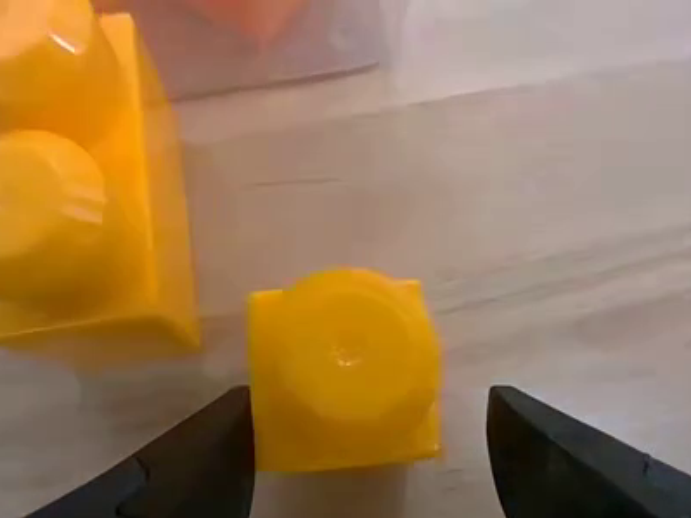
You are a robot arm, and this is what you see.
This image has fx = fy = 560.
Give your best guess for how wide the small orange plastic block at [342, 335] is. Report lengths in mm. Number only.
31

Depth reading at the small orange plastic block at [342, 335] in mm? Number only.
88

